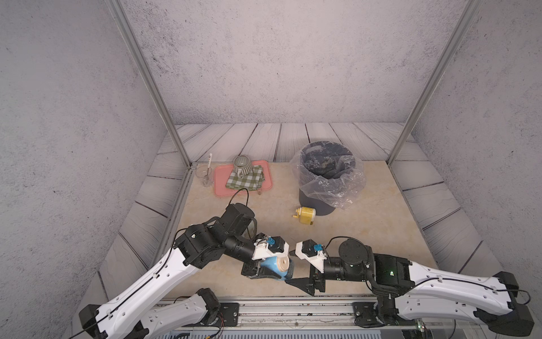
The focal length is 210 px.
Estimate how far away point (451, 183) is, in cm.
83.8
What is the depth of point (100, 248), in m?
0.657
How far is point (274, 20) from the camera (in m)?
0.759
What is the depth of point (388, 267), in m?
0.490
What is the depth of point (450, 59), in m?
0.823
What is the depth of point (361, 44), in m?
0.816
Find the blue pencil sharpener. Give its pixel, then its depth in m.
(280, 265), 0.556 m
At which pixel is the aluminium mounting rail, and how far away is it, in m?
(225, 313), 0.743 m
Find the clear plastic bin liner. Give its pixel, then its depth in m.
(328, 169), 0.991 m
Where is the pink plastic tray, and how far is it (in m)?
(222, 172), 1.188 m
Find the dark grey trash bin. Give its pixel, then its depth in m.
(326, 168), 0.974 m
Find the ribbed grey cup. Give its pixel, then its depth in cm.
(243, 167), 111.2 cm
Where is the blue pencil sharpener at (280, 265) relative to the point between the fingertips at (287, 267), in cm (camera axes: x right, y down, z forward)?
-2.0, -2.4, -3.9
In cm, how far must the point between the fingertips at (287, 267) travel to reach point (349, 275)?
16.6
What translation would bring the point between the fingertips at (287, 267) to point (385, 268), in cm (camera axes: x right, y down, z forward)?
22.2, -4.2, -10.4
